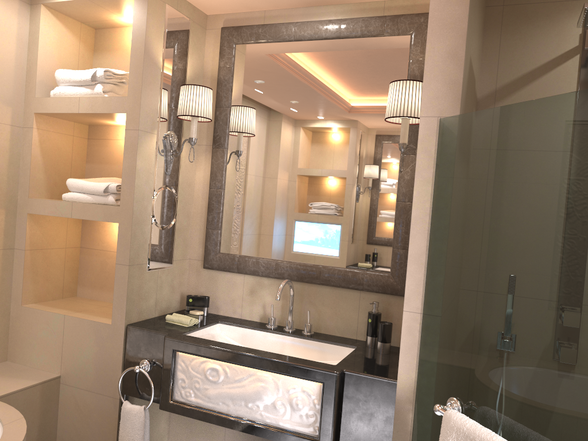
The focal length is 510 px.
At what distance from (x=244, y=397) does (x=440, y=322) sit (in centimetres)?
163

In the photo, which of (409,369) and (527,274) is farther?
(527,274)

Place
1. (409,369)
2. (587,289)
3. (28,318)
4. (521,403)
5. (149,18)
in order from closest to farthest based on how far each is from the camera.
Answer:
(409,369) < (149,18) < (28,318) < (521,403) < (587,289)

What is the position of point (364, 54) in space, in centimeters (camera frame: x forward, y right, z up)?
(246, 34, 80)

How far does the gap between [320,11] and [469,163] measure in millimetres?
1822

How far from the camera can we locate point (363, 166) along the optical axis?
246 cm

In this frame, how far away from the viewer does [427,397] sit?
3.10 metres

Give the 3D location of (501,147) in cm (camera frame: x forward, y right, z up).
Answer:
(383, 156, 55)

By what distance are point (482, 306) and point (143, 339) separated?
7.56 feet

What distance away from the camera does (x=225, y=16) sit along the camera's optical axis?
2.78 metres

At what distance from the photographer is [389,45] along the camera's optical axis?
7.93ft

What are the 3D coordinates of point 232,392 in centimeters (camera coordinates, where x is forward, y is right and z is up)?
(216, -26, -73)

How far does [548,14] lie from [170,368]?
2244 millimetres

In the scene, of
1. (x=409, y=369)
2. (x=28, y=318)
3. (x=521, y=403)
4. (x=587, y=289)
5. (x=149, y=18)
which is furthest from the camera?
(x=587, y=289)

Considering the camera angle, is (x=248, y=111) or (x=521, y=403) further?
(x=521, y=403)

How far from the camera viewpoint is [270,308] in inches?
105

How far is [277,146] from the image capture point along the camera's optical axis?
8.65 ft

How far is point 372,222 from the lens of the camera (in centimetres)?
244

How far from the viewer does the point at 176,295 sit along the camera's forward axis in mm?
2777

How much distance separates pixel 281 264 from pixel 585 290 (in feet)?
7.43

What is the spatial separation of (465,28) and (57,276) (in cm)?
245

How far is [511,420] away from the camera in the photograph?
3.24 m

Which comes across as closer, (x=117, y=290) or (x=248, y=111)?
(x=117, y=290)
